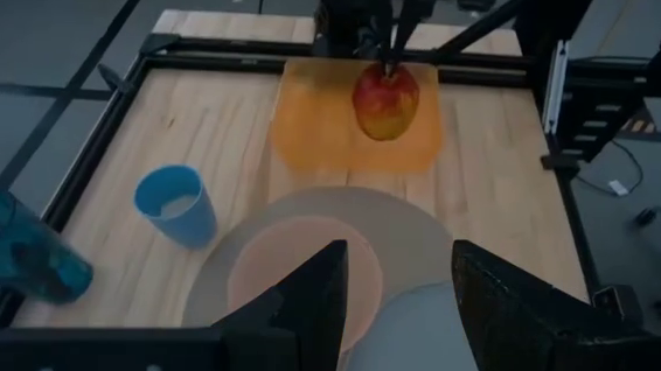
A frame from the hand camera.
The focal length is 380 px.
Query: If a gripper meant to grasp the rightmost of the light-blue cup or the apple in the image slipped onto the other one, which did it end up grasping?
[A] the light-blue cup
[B] the apple
Result: A
Query: If a robot mixed up left and right and fetched what it thought was the right one of the apple and the light-blue cup in this image, which would it bring, the apple or the light-blue cup?
[A] the apple
[B] the light-blue cup
Result: B
Query: If this photo were flipped upside down, would the light-blue cup appear above the apple?
[A] yes
[B] no
Result: A
Query: Taking the top-left corner as the origin, which would have the minimum y pixel coordinate, the light-blue cup or the apple?
[A] the apple
[B] the light-blue cup
Result: A
